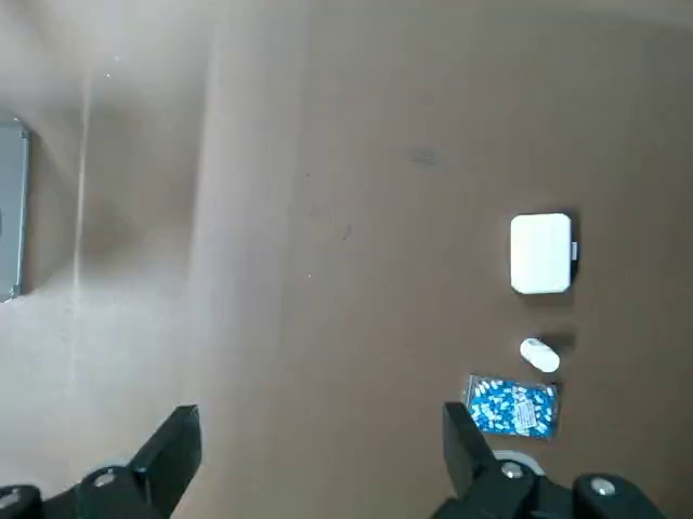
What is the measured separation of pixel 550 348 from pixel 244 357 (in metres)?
0.435

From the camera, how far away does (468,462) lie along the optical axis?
10.9 centimetres

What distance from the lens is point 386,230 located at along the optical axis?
594mm

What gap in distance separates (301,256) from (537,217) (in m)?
0.329

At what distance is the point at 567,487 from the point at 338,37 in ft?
2.452

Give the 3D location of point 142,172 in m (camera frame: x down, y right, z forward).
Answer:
(-0.124, -0.286, 0.580)

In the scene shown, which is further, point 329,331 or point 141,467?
point 329,331

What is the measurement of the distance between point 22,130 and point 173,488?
626 mm

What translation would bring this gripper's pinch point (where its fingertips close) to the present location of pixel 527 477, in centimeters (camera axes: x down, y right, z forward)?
(-0.6, 4.9, -6.2)

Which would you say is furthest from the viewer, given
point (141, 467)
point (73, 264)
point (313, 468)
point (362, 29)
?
point (313, 468)

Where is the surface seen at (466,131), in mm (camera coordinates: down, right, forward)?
(-180, 163, 578)

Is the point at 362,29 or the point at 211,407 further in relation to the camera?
the point at 211,407

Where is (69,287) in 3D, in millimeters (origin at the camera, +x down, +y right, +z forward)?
(37, -401, 599)

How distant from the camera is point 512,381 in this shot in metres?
0.621

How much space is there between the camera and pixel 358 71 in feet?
1.857

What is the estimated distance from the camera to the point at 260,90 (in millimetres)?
568

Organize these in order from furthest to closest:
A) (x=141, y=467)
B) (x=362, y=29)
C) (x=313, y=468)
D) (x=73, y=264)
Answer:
(x=313, y=468), (x=73, y=264), (x=362, y=29), (x=141, y=467)

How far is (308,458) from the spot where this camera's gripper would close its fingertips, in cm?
54.2

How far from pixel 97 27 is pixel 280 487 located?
705 mm

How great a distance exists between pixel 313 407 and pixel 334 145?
38.3cm

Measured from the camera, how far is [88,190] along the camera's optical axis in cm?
58.2

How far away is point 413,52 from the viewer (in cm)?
56.4

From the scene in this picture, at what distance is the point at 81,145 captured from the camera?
57.4 cm

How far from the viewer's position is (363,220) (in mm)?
591

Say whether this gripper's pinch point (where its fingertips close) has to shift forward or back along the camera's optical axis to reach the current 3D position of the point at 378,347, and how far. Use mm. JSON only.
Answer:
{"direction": "forward", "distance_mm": 459}

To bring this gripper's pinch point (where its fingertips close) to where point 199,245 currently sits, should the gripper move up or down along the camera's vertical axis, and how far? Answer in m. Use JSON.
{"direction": "up", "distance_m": 0.077}

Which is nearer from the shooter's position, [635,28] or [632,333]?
[635,28]
